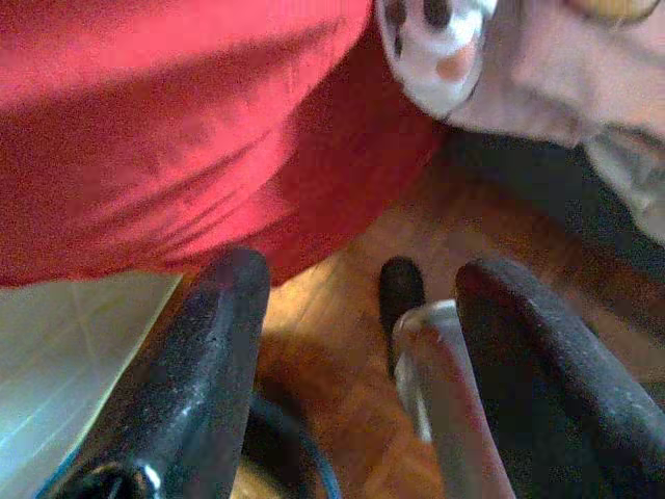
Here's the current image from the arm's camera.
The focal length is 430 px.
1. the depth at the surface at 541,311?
0.070 meters.
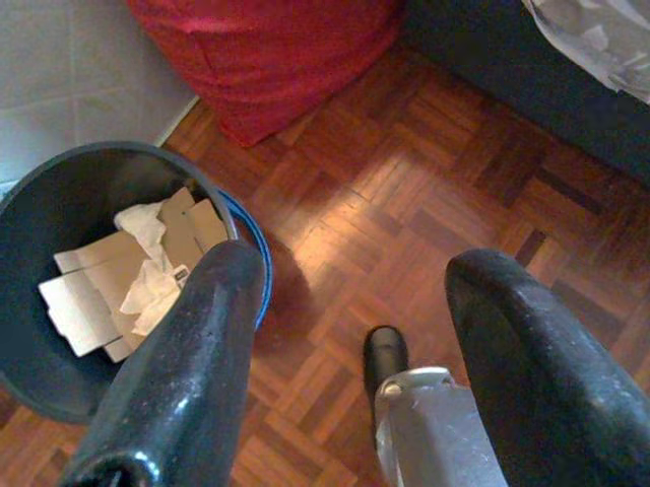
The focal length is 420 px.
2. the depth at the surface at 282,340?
0.669 meters.
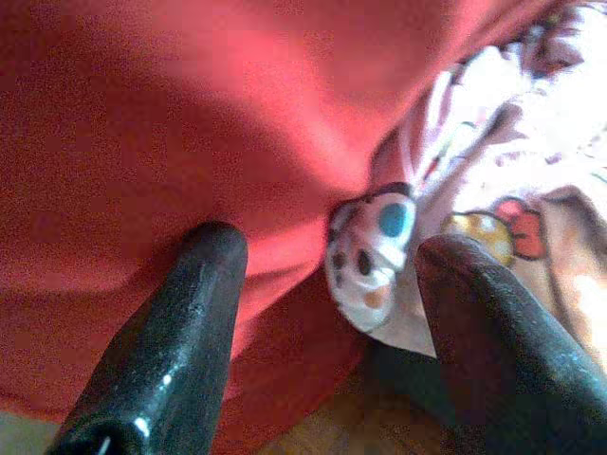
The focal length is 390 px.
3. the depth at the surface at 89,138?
0.070 meters.
